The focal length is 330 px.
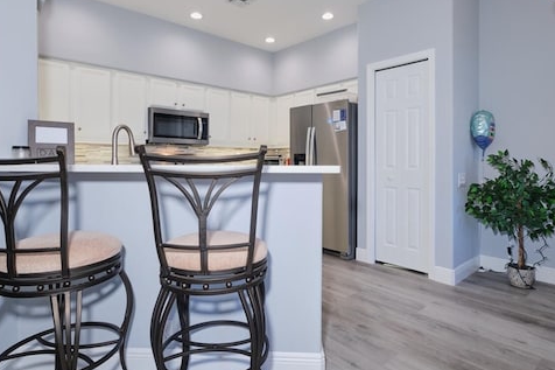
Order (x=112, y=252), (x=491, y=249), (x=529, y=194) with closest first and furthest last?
(x=112, y=252) < (x=529, y=194) < (x=491, y=249)

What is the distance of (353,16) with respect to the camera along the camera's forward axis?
4019 millimetres

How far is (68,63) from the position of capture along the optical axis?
3.64 m

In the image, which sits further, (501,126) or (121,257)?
(501,126)

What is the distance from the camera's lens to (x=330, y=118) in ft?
12.9

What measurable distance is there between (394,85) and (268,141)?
2.58 metres

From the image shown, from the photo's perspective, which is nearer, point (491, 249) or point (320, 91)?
point (491, 249)

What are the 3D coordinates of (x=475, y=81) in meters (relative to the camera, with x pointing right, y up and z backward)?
(2.04, 1.08, -3.31)

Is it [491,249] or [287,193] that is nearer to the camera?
[287,193]

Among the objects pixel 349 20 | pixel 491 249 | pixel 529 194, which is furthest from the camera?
pixel 349 20

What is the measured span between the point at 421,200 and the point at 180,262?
2662 mm

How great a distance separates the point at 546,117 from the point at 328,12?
2574 mm

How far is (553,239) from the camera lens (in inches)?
119

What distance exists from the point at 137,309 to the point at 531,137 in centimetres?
359

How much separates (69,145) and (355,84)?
348 cm

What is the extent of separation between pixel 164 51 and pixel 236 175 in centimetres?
377

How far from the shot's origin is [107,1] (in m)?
3.77

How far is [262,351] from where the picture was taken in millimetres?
1515

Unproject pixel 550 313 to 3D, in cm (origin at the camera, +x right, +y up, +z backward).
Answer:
(199, -93, -244)

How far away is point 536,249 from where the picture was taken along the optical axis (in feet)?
10.3

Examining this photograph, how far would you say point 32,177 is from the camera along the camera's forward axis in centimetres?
118

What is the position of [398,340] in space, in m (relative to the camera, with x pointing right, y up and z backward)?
(0.75, -0.95, -2.11)

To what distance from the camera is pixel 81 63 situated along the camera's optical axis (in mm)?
3719
